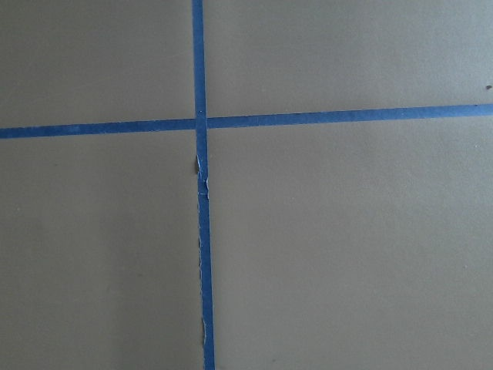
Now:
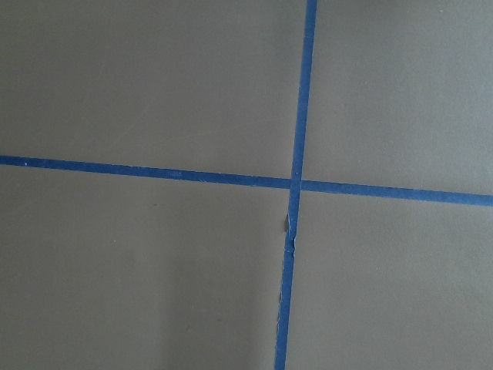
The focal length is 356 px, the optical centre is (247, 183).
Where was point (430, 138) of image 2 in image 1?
[333, 56]
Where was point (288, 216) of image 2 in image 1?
[197, 157]
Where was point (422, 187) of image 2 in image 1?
[329, 109]
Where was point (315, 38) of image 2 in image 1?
out of view
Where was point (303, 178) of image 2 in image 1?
[207, 116]
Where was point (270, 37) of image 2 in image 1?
out of view
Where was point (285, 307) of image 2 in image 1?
[206, 252]
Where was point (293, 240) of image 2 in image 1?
[205, 181]
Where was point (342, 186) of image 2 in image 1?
[249, 118]
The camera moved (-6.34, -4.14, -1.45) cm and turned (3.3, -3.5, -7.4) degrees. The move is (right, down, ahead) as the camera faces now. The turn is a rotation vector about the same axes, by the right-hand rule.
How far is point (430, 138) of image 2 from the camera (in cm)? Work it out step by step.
Same point in image 1: (333, 56)
Lens distortion: small
Corrected for the turn = (333, 56) rotated by (-3.3, 3.5, 7.4) degrees = (369, 90)
Parallax in x = 369 - 430 = -61 px
Pixels from centre = 369 - 247 = 122 px
Depth = (focal length * move right - pixels from centre * move ahead) / parallax = (356 * (-6.34) - 122 * (-1.45)) / (-61) = (-2257.04 - (-176.9)) / (-61) = -2080.14 / (-61) = 34.1 cm
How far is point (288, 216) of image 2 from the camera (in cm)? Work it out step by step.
Same point in image 1: (197, 157)
Lens distortion: small
Corrected for the turn = (197, 157) rotated by (-3.3, 3.5, 7.4) degrees = (221, 173)
Parallax in x = 221 - 288 = -67 px
Pixels from centre = 221 - 247 = -26 px
Depth = (focal length * move right - pixels from centre * move ahead) / parallax = (356 * (-6.34) - (-26) * (-1.45)) / (-67) = (-2257.04 - 37.7) / (-67) = -2294.74 / (-67) = 34.2 cm
